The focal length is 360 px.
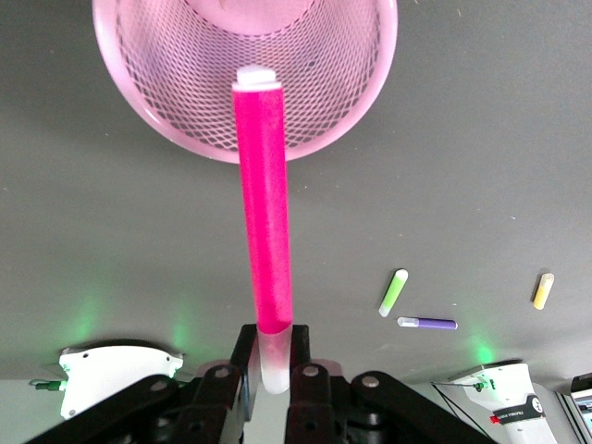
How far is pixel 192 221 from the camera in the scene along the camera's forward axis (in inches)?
13.03

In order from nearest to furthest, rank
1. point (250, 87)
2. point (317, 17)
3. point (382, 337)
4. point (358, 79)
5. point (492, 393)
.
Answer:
point (250, 87) < point (358, 79) < point (317, 17) < point (382, 337) < point (492, 393)

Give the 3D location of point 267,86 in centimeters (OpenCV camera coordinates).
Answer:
(-0.8, -3.6, 9.3)

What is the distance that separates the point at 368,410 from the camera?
0.341ft

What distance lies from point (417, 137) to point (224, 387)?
0.770ft

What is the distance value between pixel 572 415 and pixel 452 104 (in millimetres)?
1674

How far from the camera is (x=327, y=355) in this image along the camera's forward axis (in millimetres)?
748

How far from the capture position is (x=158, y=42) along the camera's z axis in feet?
0.465

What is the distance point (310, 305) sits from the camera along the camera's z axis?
0.523 meters

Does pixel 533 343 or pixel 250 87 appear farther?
pixel 533 343

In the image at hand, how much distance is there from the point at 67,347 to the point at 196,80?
56.3cm

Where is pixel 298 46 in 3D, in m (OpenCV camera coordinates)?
(0.000, -0.091, 0.180)

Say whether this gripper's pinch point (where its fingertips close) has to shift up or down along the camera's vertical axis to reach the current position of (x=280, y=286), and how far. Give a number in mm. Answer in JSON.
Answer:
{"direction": "up", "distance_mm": 41}

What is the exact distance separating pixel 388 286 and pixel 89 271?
369mm

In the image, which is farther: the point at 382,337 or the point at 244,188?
the point at 382,337

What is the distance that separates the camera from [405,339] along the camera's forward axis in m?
0.715

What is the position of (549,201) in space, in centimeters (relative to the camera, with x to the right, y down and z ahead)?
(26.0, -2.6, 36.8)

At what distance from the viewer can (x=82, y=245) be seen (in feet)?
1.124

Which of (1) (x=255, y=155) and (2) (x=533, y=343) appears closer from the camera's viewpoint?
(1) (x=255, y=155)

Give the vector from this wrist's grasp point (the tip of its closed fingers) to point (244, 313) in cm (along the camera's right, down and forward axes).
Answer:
(-6.8, 6.4, 35.5)

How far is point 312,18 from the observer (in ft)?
0.596

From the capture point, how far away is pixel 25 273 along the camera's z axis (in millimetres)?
371

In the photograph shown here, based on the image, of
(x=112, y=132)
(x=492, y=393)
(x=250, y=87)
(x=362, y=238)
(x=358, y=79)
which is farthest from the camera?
(x=492, y=393)

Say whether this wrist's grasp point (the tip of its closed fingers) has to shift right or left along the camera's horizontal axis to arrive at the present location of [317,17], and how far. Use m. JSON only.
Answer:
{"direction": "right", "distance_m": 0.020}

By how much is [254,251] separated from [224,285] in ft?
1.101

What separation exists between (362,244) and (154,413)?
317 mm

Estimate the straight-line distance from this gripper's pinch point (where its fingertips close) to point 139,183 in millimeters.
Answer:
193
